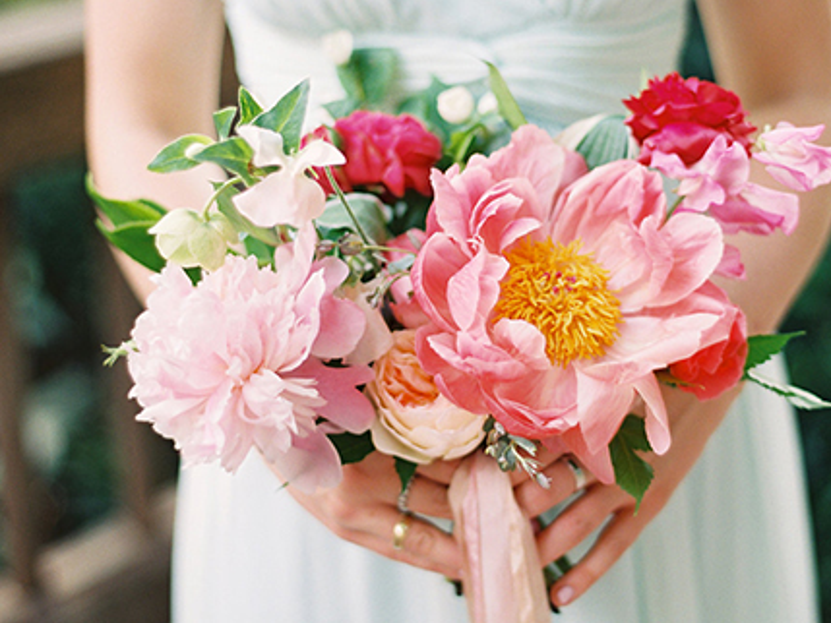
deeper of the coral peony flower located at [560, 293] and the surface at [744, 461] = surface at [744, 461]
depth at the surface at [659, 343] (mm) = 906
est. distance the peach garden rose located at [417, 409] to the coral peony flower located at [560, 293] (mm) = 95
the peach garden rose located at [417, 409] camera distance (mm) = 951
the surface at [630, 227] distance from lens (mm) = 916
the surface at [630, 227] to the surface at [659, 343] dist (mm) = 57
